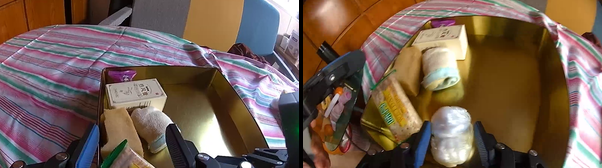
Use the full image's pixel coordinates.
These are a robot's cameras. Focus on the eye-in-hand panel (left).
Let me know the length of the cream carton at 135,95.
107 mm
